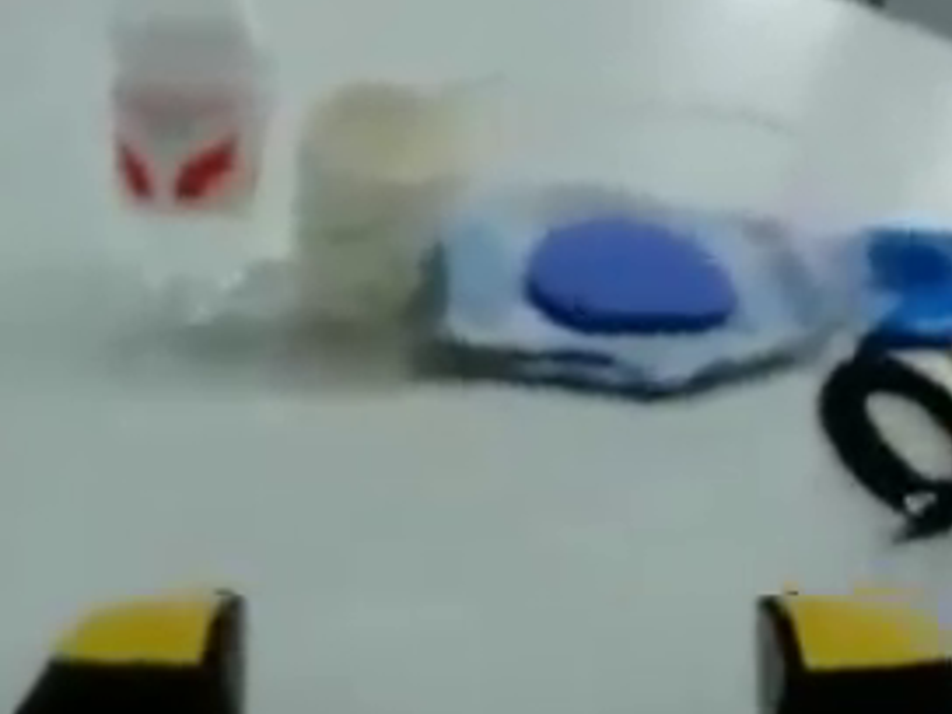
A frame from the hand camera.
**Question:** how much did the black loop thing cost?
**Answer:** can't tell from a photo

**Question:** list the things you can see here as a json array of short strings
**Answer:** ["clear container with red marks", "pale beige cylindrical object", "light blue pack with a blue oval lid", "bright blue object", "black loop", "yellow and black gripper fingers", "white table"]

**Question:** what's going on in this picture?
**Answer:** a blurry view from a gripper with yellow and black fingers, facing a white surface with a few items on it, including a soft-looking pack, a pale cylinder and a black loop.

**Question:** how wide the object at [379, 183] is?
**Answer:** Probably around 0.055 m.

